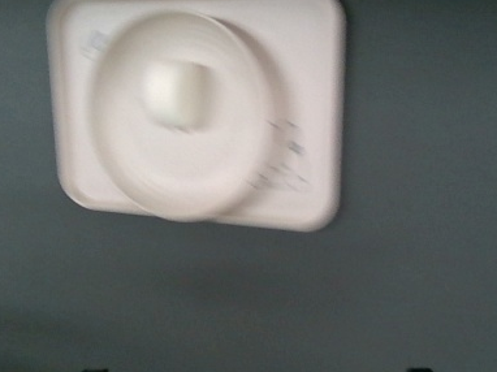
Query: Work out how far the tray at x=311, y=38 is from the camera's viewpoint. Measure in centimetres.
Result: approx. 44.1 cm
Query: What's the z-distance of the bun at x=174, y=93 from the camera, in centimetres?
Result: approx. 47.5 cm
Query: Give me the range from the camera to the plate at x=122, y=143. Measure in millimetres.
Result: approx. 521 mm
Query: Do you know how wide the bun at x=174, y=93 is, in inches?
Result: approx. 2.3 in
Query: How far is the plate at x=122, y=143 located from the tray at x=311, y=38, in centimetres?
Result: approx. 22.2 cm
